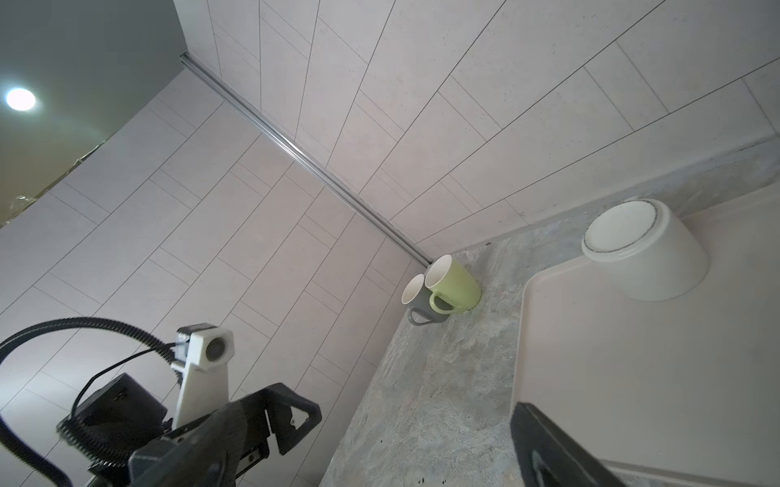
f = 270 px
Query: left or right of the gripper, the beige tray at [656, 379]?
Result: right
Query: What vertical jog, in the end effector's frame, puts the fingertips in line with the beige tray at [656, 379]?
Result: down: 138 mm
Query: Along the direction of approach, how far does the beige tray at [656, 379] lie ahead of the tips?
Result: 136 mm
